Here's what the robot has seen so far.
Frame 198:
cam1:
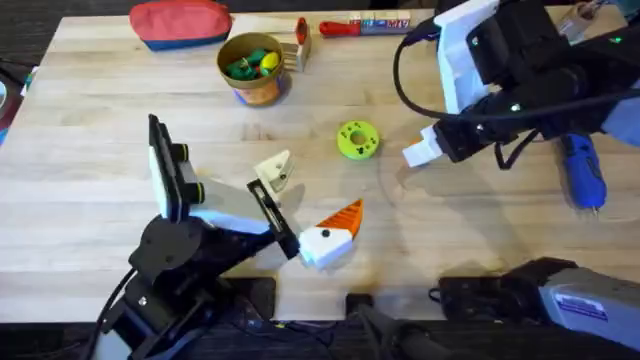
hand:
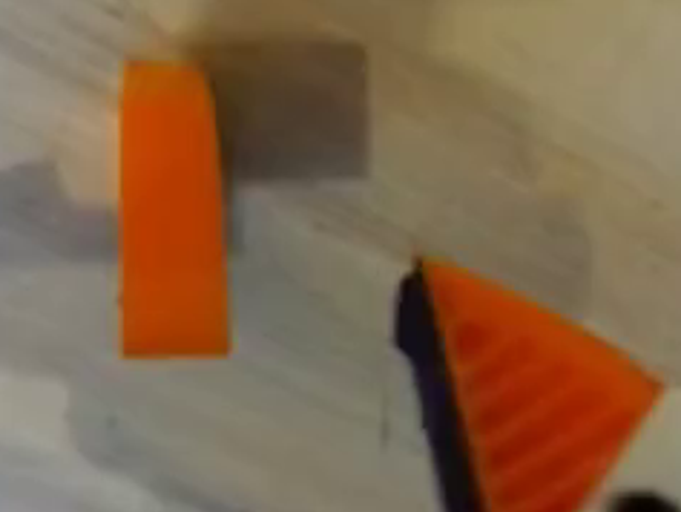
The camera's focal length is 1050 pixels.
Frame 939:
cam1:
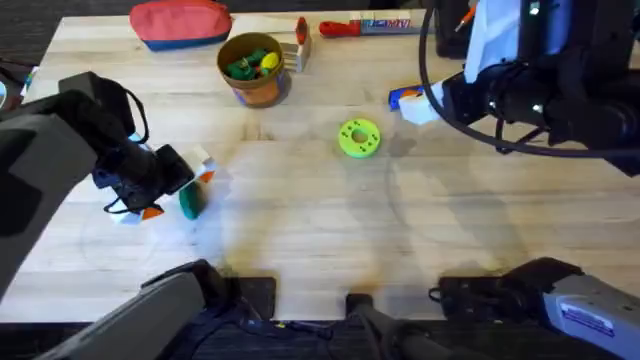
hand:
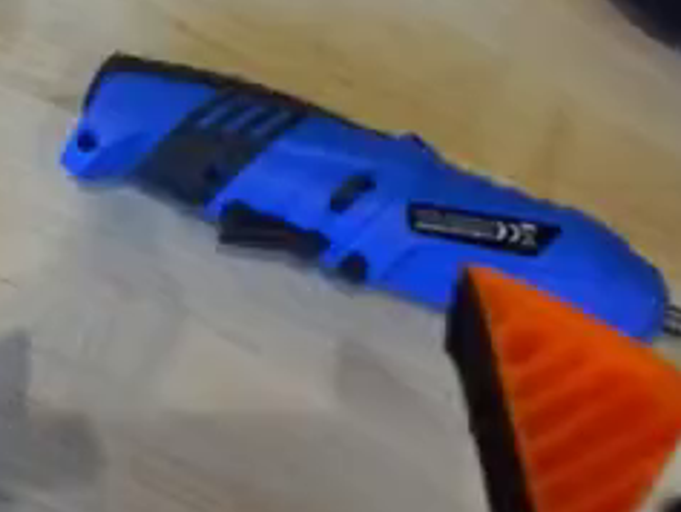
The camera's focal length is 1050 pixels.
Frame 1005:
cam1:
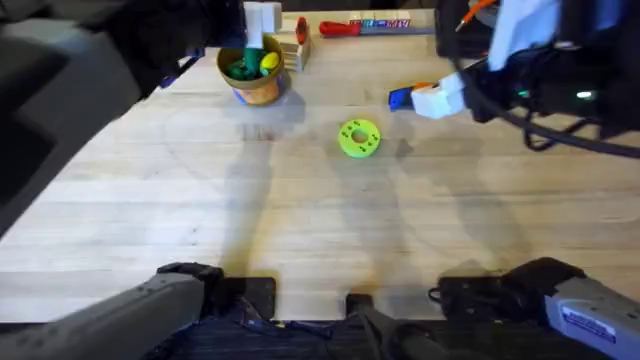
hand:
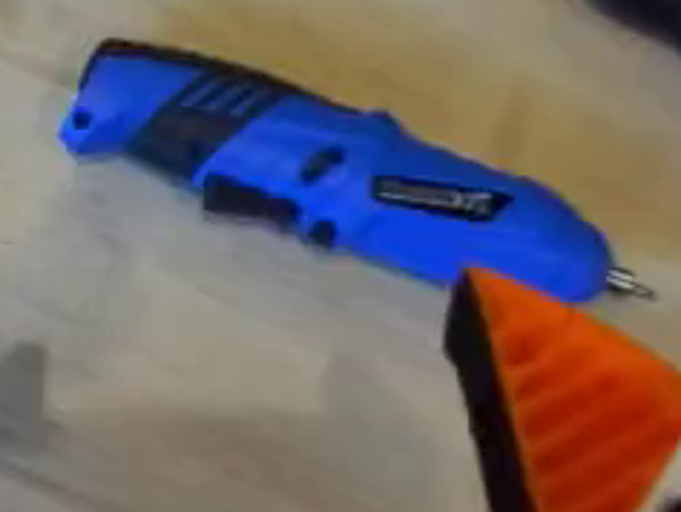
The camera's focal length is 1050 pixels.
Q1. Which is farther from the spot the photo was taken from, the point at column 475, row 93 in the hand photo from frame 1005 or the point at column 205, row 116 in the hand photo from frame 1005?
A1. point at column 475, row 93 in the hand photo from frame 1005

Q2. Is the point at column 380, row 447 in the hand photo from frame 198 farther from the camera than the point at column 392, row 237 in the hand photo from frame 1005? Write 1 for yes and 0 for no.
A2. 0

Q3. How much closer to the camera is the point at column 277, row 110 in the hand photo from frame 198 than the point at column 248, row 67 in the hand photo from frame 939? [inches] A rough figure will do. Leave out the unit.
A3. 4

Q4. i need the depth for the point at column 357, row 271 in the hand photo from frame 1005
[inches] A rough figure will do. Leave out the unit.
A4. 16

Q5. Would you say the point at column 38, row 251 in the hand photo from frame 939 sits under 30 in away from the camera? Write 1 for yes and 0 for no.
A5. 1

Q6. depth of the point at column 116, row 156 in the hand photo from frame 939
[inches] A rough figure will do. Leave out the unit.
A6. 13

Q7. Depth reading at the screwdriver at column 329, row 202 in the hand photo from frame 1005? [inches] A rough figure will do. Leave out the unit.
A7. 15

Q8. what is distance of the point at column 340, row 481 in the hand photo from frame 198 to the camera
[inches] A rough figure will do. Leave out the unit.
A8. 12

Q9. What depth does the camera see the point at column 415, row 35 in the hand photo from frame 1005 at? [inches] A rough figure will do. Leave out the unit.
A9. 17

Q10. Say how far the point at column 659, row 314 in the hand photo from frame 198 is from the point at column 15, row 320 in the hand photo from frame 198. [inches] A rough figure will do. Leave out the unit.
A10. 7

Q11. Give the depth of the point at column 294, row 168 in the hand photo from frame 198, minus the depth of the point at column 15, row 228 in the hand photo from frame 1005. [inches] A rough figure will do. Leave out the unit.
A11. -4

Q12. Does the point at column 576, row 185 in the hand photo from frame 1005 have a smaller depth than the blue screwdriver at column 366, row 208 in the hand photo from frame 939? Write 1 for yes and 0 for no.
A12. 0

